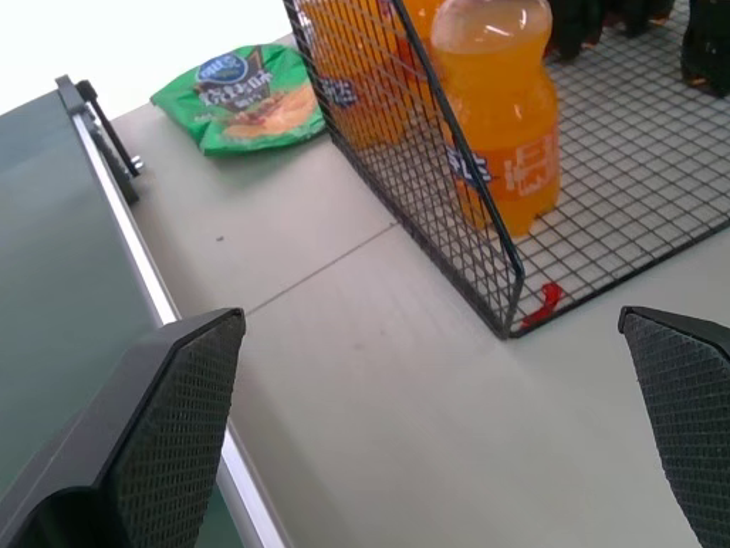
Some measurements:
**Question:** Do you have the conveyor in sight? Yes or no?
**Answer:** Yes.

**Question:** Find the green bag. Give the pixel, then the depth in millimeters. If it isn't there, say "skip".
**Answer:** 247,101, 516 millimetres

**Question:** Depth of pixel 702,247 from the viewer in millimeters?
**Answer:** 277 millimetres.

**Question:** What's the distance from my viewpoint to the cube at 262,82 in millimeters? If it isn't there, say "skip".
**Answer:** skip

